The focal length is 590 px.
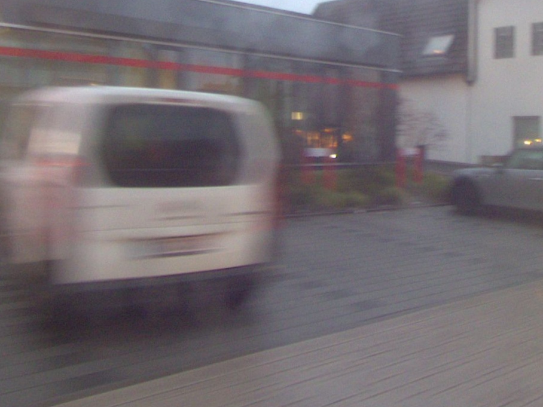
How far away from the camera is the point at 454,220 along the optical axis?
10215 millimetres

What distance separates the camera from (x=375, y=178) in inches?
518

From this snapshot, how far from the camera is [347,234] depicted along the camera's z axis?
8689 millimetres

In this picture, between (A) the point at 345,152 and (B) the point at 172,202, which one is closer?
(B) the point at 172,202

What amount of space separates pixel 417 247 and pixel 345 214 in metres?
3.00

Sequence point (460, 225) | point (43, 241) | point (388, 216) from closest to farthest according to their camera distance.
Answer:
point (43, 241) < point (460, 225) < point (388, 216)

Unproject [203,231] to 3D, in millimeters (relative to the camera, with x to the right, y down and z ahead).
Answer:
(-491, 193, 4515)

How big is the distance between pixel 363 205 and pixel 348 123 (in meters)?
2.41

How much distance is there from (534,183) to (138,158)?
7.88 meters

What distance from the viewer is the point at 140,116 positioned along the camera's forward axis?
4.32 m

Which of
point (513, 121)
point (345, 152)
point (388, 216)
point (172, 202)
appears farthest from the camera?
point (513, 121)

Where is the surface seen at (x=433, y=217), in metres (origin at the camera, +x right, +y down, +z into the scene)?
(2.94, 0.25, 10.55)

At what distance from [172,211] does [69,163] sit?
29.5 inches

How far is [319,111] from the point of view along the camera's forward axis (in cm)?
1260

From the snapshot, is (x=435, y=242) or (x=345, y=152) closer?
(x=435, y=242)

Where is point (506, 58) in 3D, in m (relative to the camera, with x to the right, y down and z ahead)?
(7.44, -4.38, 17.79)

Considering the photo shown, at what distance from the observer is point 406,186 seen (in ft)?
43.4

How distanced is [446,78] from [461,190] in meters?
9.30

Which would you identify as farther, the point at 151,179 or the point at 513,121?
the point at 513,121

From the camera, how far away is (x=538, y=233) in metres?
9.06

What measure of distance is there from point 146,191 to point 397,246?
14.5 feet

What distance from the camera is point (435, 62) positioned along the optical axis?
19793 millimetres

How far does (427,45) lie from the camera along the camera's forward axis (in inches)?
811
